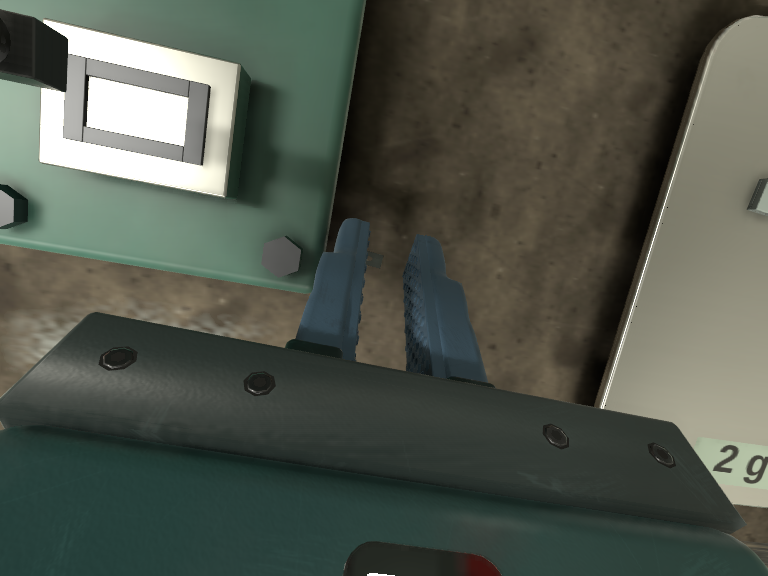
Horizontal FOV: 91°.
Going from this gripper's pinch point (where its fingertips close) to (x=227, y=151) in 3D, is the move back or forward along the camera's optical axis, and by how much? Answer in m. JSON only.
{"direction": "back", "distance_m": 0.025}

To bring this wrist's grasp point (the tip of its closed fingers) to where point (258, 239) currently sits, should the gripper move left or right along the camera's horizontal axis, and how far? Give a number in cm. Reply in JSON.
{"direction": "left", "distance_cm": 5.0}

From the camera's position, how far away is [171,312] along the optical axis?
0.171 meters

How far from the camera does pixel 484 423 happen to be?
0.207 ft

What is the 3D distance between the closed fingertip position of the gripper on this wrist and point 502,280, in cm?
6.5

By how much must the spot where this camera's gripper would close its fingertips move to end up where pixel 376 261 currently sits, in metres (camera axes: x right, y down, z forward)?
(-0.005, 0.003, 0.022)

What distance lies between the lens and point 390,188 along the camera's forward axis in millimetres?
169

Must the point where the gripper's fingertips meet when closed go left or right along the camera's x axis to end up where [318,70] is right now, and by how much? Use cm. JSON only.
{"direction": "left", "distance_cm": 2.5}

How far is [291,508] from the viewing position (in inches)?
1.76

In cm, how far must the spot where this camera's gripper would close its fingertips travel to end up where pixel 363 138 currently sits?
5.2

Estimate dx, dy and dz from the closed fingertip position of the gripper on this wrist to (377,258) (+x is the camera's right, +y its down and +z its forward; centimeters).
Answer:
(-0.4, 0.2, 2.2)

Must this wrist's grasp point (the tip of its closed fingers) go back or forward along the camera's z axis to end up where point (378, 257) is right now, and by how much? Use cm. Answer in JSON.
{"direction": "forward", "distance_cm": 2.2}

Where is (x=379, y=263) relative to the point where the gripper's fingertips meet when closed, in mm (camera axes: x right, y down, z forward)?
(-3, 4, 23)

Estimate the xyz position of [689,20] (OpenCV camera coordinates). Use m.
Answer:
(0.135, -0.118, 0.166)

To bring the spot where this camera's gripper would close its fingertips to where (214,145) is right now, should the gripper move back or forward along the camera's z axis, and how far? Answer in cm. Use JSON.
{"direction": "back", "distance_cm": 2.5}

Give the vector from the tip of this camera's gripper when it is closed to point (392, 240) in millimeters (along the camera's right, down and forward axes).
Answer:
(3, -6, 22)

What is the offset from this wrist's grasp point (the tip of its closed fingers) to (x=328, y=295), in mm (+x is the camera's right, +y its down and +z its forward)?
(-16, 18, -51)
